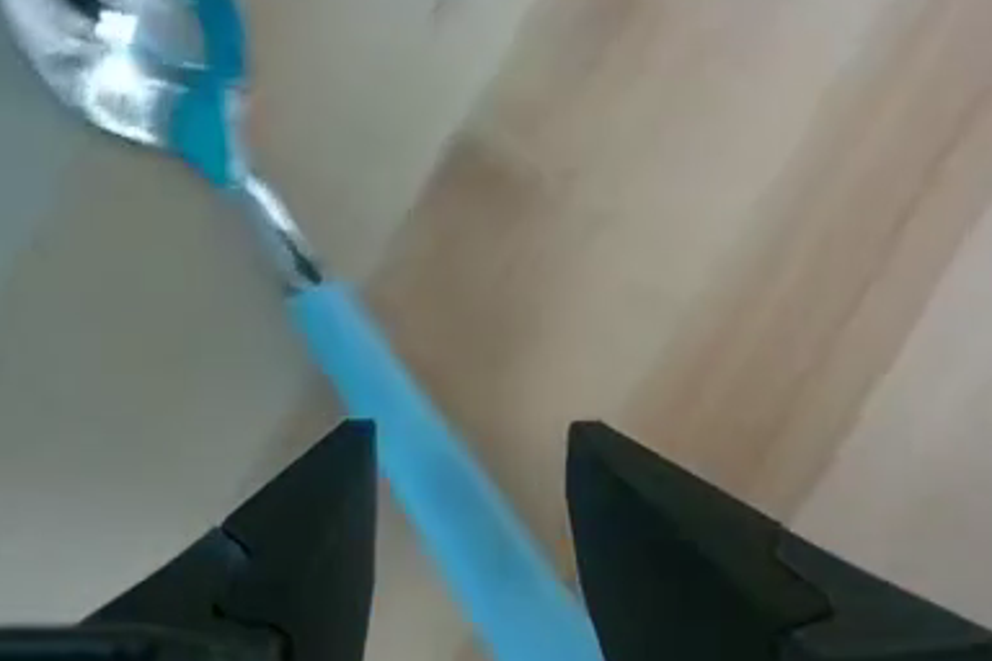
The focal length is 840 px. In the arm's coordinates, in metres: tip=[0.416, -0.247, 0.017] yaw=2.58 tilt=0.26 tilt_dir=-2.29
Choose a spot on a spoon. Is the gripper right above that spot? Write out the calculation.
Spoon: pixel (388, 393)
Going straight down, the gripper lands at: (463, 433)
Offset right in the picture ≈ -0.011 m
Offset up in the picture ≈ 0.006 m
Picture right, in the arm's axes = (cos(yaw), sin(yaw)) = (cos(2.58), sin(2.58)) = (-0.846, 0.533)
Picture up, in the arm's axes = (-sin(yaw), cos(yaw)) = (-0.533, -0.846)
Move = offset right * picture right + offset up * picture up = -0.011 * (-0.846, 0.533) + 0.006 * (-0.533, -0.846) = (0.006, -0.011) m
Target = tip + move = (0.416, -0.247) + (0.006, -0.011) = (0.422, -0.258) m
Length of the move = sqrt(0.006^2 + (-0.011)^2) = 0.013 m
Lined up (within 0.02 m)? 0.013 < 0.02, so yes
